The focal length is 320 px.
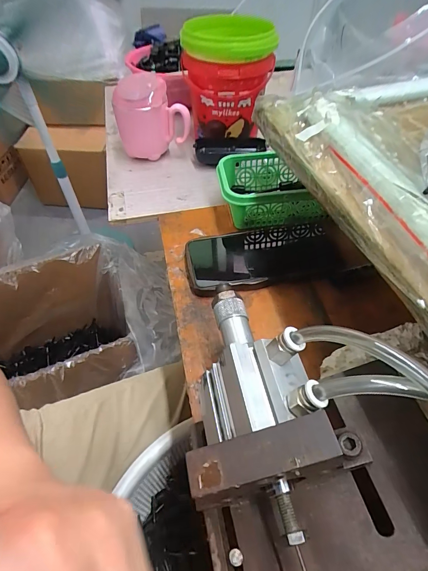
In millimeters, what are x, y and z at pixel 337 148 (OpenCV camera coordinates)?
(92, -102, 241)

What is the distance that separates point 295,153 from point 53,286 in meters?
0.693

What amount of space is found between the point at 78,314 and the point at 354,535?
82.2 cm

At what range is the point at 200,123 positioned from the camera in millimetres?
498

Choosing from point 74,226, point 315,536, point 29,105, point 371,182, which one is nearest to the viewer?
point 315,536

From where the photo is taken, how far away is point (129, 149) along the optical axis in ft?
1.697

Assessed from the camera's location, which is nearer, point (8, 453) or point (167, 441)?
point (8, 453)

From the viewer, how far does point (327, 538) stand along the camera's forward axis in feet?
0.577

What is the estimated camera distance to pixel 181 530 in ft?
1.325

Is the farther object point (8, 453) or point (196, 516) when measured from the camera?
point (196, 516)

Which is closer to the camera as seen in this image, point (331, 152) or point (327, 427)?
point (327, 427)

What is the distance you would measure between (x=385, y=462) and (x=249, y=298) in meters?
0.179

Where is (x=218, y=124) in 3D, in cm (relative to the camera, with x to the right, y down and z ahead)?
(0.7, -24.5, 49.0)

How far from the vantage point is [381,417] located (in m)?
0.204

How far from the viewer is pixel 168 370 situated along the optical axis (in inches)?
18.47

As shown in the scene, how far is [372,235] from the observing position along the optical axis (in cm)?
18.9

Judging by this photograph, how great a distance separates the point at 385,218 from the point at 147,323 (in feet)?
1.440

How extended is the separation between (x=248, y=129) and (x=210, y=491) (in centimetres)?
48.8

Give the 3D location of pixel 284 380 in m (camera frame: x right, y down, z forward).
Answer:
(0.039, 0.053, 0.178)

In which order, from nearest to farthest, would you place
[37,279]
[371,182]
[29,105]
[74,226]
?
1. [371,182]
2. [37,279]
3. [29,105]
4. [74,226]

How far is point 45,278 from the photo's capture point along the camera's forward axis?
2.477 feet

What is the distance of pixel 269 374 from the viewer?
0.179 m

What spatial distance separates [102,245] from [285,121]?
57.8cm
